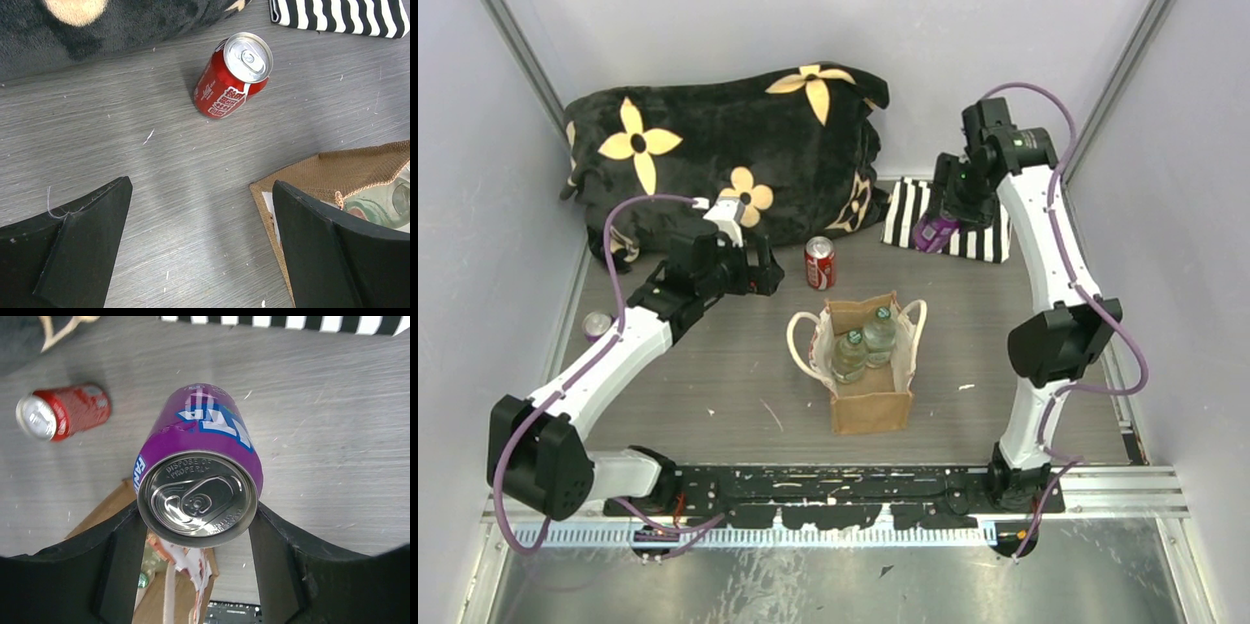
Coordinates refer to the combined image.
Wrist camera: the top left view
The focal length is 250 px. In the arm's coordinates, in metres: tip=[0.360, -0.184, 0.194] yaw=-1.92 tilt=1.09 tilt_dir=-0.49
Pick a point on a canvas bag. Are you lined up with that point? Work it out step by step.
Canvas bag: pixel (320, 173)
Where the gripper would land if it went straight down: (165, 193)
Gap right in the picture ≈ 0.183 m
Gap up in the picture ≈ 0.026 m
Picture right, in the arm's axes = (cos(yaw), sin(yaw)) = (cos(-1.92), sin(-1.92)) = (-0.342, -0.940)
Picture up, in the arm's axes = (-sin(yaw), cos(yaw)) = (0.940, -0.342)
Move = gap right * picture right + gap up * picture up = 0.183 * (-0.342, -0.940) + 0.026 * (0.940, -0.342) = (-0.038, -0.181) m
New position = tip + move = (0.360, -0.184) + (-0.038, -0.181) = (0.322, -0.365) m
Distance to move = sqrt((-0.038)^2 + (-0.181)^2) = 0.185 m
Lined up (within 0.02 m)? 0.185 >= 0.02, so no
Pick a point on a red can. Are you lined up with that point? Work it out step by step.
Red can: pixel (232, 76)
Where the gripper would land if it went straight down: (165, 193)
Gap right in the picture ≈ 0.047 m
Gap up in the picture ≈ 0.110 m
Picture right, in the arm's axes = (cos(yaw), sin(yaw)) = (cos(-1.92), sin(-1.92)) = (-0.342, -0.940)
Picture up, in the arm's axes = (-sin(yaw), cos(yaw)) = (0.940, -0.342)
Move = gap right * picture right + gap up * picture up = 0.047 * (-0.342, -0.940) + 0.110 * (0.940, -0.342) = (0.087, -0.082) m
New position = tip + move = (0.360, -0.184) + (0.087, -0.082) = (0.447, -0.266) m
Distance to move = sqrt(0.087^2 + (-0.082)^2) = 0.120 m
Lined up (within 0.02 m)? 0.120 >= 0.02, so no
